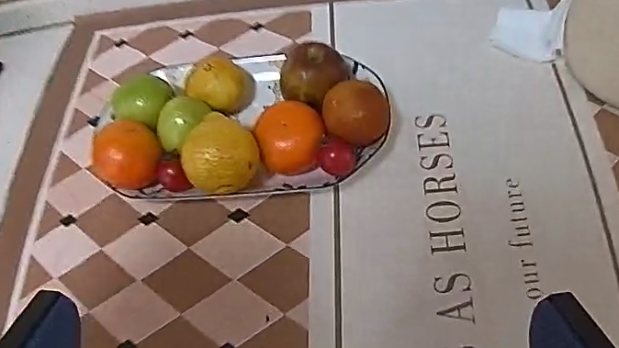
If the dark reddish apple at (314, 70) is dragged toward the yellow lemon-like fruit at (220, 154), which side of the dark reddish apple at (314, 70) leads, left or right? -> Left.
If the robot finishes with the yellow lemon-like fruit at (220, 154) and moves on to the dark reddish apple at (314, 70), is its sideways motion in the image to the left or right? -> Right.
